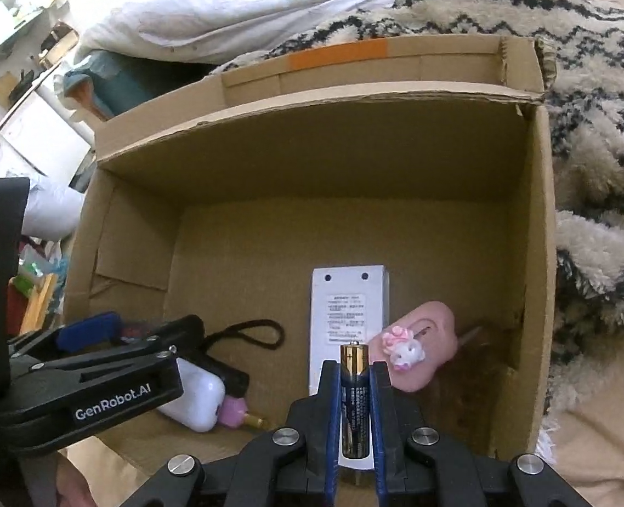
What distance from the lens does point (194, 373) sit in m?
0.211

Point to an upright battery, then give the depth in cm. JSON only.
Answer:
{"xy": [356, 400], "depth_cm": 10.9}

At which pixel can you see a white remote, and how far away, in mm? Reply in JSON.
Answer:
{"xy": [348, 307], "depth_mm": 191}

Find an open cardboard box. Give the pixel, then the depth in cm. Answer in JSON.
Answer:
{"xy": [330, 154], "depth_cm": 17.5}

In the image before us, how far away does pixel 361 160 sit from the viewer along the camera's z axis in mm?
176

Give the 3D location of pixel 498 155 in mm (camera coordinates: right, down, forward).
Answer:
(85, -48, 136)

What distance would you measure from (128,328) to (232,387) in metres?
0.095

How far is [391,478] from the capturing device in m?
0.062

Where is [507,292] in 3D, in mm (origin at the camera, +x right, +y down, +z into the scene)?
(109, 21, 165)

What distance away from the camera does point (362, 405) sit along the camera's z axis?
108mm

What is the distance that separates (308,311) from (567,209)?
0.184 metres

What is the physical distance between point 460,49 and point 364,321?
24.0 centimetres

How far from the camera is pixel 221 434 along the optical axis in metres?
0.204

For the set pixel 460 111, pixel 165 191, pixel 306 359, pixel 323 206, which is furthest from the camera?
pixel 165 191

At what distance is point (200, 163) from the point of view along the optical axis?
0.207 metres

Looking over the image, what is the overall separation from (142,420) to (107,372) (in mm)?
116

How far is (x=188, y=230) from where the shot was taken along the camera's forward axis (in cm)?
29.5

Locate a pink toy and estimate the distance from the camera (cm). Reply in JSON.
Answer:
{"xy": [421, 351], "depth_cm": 15.3}

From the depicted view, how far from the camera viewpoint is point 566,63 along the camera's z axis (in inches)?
7.54

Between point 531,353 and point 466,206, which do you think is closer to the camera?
point 531,353

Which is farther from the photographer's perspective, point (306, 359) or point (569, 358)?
point (306, 359)
